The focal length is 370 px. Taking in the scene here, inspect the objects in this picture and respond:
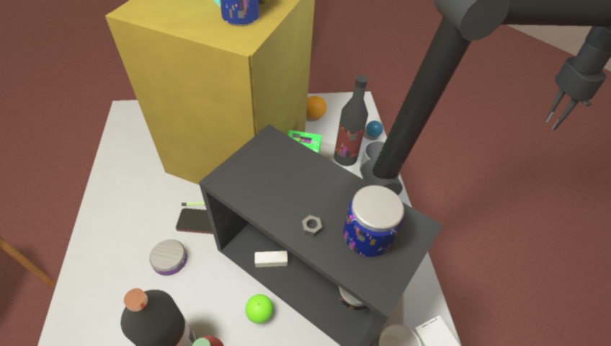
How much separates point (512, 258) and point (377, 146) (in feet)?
4.220

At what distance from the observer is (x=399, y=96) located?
2.711m

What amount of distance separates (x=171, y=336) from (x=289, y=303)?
11.78 inches

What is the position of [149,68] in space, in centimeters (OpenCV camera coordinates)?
(-33.0, -22.2, 78.2)

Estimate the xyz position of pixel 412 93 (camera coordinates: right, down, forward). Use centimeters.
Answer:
(21.2, -15.8, 73.3)

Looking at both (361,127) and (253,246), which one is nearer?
(253,246)

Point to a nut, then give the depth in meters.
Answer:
[311, 221], 0.674 meters

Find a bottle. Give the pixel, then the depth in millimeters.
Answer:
(154, 320), 581 millimeters

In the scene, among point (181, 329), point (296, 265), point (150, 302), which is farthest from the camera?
point (296, 265)

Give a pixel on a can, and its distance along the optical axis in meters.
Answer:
[168,257], 0.890 meters

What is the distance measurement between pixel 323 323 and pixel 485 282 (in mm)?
1328

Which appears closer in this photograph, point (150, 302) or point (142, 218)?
point (150, 302)

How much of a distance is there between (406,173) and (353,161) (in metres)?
1.208

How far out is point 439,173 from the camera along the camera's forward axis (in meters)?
2.264

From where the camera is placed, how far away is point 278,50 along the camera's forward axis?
30.59 inches

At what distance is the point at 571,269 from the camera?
74.91 inches

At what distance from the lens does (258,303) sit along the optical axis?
0.800 meters

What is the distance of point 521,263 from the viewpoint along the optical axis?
190.8 cm

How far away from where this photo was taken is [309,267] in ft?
3.002

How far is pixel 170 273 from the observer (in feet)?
2.910

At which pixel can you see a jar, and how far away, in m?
(372, 220), 0.575 m
